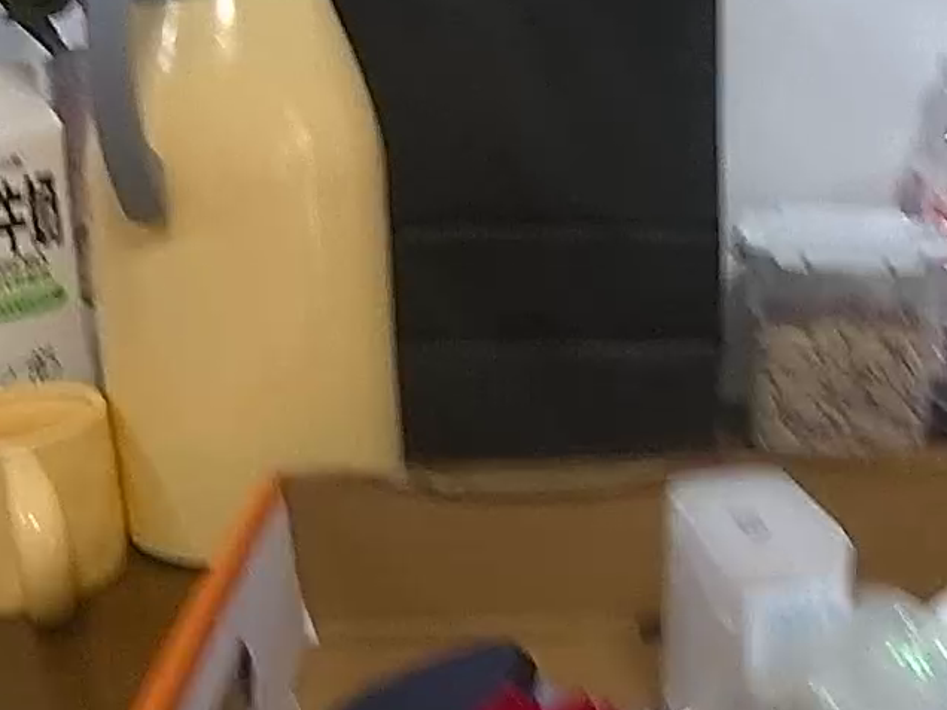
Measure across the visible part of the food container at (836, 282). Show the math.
Actual size ≈ 10.8 cm
Edge pixels: (749, 329), (943, 329)
Size in pixels = 943 - 749 = 194 px
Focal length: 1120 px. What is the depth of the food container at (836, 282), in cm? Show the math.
Depth = focal length · actual size / size in pixels = 1120 · 10.8 / 194 = 62.4 cm
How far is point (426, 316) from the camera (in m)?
0.60
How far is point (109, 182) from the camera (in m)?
0.43
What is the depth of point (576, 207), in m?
0.58
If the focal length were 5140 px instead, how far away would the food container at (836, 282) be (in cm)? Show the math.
Depth = focal length · actual size / size in pixels = 5140 · 10.8 / 194 = 286.1 cm
